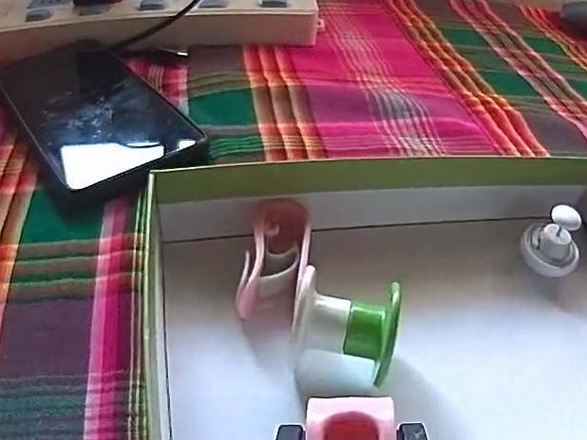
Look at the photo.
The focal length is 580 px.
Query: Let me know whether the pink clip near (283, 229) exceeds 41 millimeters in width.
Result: no
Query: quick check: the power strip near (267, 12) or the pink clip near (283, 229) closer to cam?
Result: the pink clip
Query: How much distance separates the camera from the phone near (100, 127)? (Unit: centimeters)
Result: approx. 26.1 centimeters
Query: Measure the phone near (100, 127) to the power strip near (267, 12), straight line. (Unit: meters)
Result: approx. 0.149 meters
